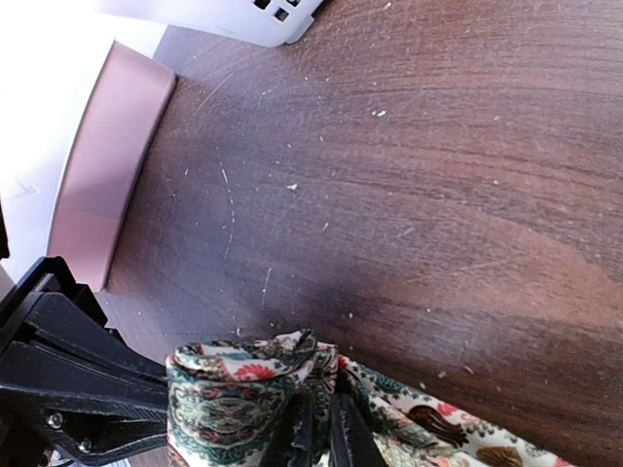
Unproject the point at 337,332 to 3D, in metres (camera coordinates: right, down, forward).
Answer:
(0.007, 0.034, 0.107)

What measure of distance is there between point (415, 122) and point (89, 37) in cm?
64.4

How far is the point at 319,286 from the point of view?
0.12 metres

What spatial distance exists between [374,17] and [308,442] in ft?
0.52

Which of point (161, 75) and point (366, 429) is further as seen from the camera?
point (161, 75)

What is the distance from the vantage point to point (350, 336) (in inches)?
4.06

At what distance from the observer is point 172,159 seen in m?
0.25

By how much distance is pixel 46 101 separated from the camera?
41.0 cm

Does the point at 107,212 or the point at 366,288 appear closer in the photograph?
the point at 366,288

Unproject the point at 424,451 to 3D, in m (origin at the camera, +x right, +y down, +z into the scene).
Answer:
(0.027, 0.055, 0.066)

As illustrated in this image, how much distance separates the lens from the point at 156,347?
0.21 meters

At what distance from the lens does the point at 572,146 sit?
0.215 ft

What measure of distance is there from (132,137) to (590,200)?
35.8cm

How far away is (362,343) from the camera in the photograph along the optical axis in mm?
99

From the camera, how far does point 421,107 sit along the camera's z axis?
101 millimetres

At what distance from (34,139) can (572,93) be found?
665mm

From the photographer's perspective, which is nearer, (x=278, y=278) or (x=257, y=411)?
(x=257, y=411)
